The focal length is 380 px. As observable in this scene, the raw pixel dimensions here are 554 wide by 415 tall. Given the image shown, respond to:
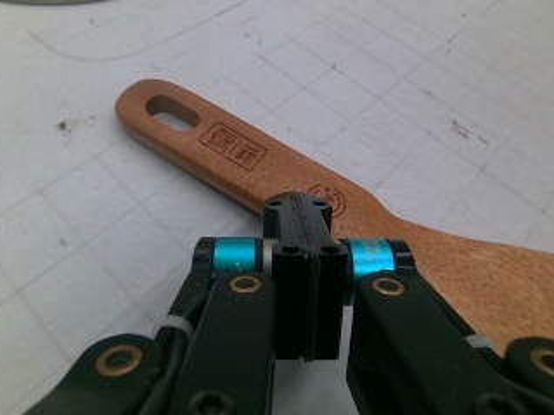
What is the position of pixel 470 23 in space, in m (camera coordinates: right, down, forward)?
(0.097, -0.093, 0.193)

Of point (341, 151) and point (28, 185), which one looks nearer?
point (28, 185)

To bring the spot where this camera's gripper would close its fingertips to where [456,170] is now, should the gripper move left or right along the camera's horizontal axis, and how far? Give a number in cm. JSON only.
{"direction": "right", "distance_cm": 6.1}

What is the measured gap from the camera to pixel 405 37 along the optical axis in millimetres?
179

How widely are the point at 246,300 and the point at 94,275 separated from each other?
0.194 feet

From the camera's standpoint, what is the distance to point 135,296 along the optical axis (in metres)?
0.099

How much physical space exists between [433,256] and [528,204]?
5.9cm

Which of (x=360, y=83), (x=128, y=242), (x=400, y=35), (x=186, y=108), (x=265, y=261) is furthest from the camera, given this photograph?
(x=400, y=35)

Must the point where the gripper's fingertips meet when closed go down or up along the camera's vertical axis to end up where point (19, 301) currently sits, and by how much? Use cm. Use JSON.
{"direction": "down", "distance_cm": 1.7}

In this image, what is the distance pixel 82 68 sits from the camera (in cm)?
13.9

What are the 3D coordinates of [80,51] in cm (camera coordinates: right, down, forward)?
(-7.7, -6.2, 14.3)

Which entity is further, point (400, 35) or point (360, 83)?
point (400, 35)

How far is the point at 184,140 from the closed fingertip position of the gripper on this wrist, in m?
0.045

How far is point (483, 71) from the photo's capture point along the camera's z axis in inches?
6.83

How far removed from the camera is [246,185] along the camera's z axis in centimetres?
11.2

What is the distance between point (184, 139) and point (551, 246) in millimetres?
127

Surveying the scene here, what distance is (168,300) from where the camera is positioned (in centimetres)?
10.0

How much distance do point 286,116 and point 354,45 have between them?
57 millimetres

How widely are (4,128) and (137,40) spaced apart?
0.205ft

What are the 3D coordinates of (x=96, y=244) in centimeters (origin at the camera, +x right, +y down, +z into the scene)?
(-5.2, 1.1, 10.4)

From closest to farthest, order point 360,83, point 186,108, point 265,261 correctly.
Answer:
point 265,261 → point 186,108 → point 360,83

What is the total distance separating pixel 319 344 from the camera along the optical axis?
75 millimetres

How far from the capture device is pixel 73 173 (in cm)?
11.5

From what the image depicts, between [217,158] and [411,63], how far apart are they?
10.4cm

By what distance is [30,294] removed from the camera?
95mm

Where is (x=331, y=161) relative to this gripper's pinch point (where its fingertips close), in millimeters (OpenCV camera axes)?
(15, -23, 19)
